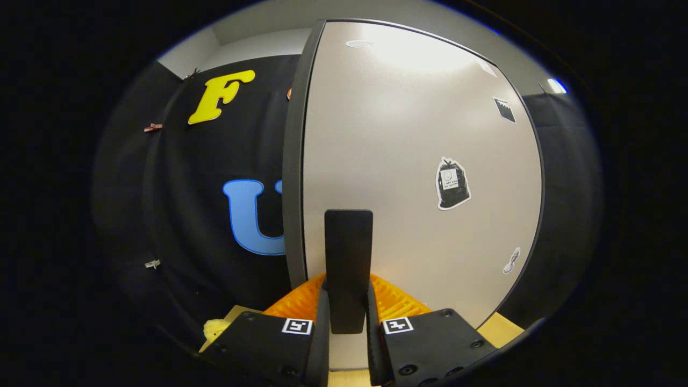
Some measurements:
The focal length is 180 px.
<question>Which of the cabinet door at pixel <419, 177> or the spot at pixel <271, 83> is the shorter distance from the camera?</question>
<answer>The cabinet door at pixel <419, 177></answer>
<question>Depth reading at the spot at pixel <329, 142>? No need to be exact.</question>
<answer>~13 centimetres</answer>
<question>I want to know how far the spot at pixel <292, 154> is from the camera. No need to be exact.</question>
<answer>~13 centimetres</answer>
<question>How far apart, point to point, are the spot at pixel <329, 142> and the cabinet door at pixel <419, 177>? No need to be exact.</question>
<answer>~8 centimetres</answer>
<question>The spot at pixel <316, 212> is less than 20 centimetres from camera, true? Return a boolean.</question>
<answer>True</answer>
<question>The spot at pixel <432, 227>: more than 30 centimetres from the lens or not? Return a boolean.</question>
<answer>False</answer>
